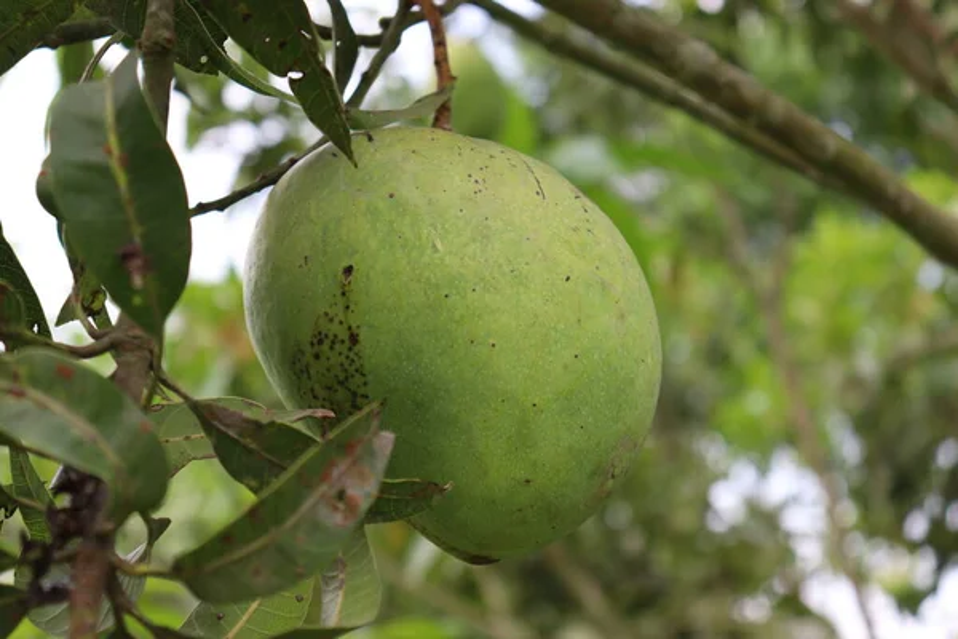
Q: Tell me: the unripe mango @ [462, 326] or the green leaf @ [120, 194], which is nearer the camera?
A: The green leaf.
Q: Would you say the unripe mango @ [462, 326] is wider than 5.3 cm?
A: Yes.
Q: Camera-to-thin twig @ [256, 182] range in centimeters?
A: 50.9 cm.
